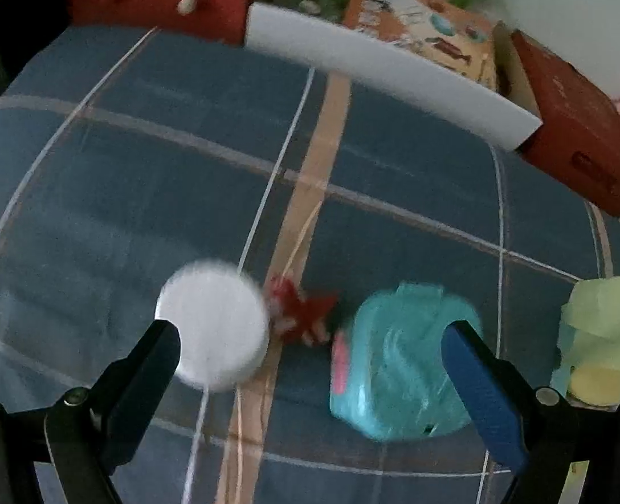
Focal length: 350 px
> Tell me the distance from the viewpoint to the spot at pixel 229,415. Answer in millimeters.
219 mm
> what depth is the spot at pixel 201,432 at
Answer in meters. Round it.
0.21 m
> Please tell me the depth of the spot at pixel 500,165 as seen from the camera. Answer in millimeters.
378 mm
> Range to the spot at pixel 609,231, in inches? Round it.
16 in
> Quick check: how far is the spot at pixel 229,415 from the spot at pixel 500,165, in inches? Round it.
16 in
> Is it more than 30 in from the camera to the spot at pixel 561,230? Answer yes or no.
no
